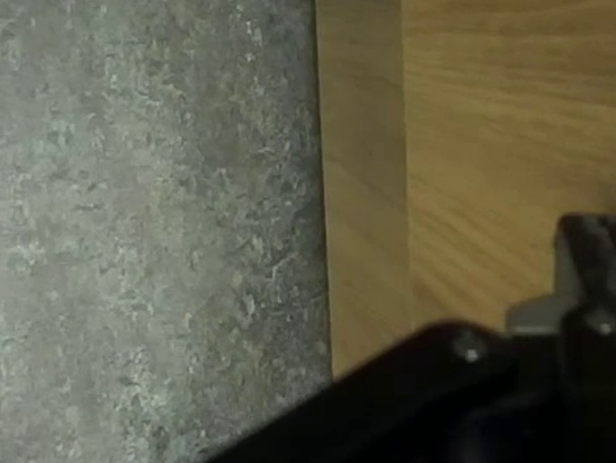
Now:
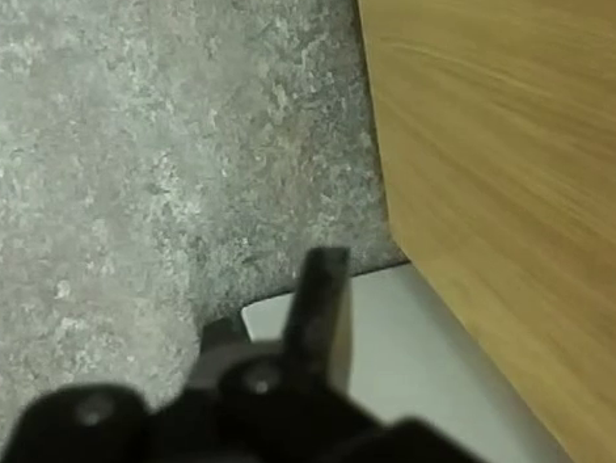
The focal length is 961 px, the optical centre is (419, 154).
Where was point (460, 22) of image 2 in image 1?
[406, 302]
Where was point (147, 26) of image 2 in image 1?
[139, 238]
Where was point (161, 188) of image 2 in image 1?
[133, 380]
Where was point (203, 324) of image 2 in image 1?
out of view
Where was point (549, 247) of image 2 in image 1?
out of view
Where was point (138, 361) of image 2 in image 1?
out of view
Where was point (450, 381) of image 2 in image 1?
out of view
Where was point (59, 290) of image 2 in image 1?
out of view
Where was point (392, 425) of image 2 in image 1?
on the gripper
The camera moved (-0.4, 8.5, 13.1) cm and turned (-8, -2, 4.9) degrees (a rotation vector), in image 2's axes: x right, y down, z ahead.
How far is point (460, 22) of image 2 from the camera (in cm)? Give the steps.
In image 1: (406, 302)
Lens distortion: small
Without the rotation = (406, 302) rotated by (8, 2, -4.9) degrees = (446, 166)
Shift in y = 166 - 22 = 144 px
Pixels from centre = 166 - 154 = 12 px
Depth = (focal length · move down - pixels from centre · move ahead) / shift = (961 · 8.5 - 12 · 13.1) / 144 = (8168.5 - 157.2) / 144 = 8011.3 / 144 = 55.6 cm
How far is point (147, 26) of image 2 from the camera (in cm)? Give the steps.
In image 1: (139, 238)
Lens distortion: small
Without the rotation = (139, 238) rotated by (8, 2, -4.9) degrees = (178, 125)
Shift in y = 125 - 26 = 99 px
Pixels from centre = 125 - 154 = -29 px
Depth = (focal length · move down - pixels from centre · move ahead) / shift = (961 · 8.5 - (-29) · 13.1) / 99 = (8168.5 - (-379.9)) / 99 = 8548.4 / 99 = 86.3 cm
